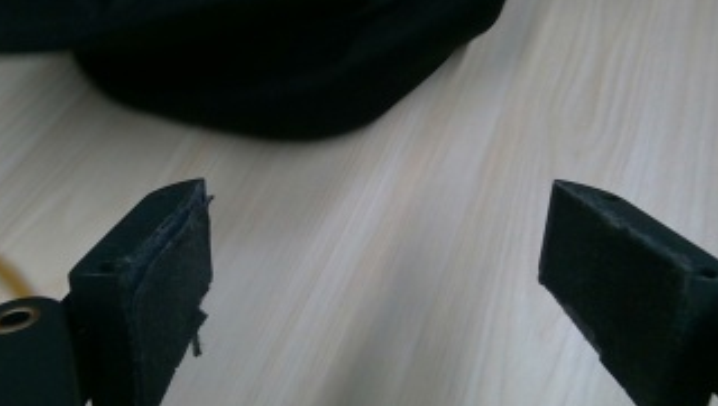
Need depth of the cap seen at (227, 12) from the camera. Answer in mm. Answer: 176mm
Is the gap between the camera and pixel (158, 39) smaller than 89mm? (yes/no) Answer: no
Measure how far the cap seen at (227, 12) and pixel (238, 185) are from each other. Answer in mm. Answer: 68mm
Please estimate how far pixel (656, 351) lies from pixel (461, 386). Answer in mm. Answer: 103mm
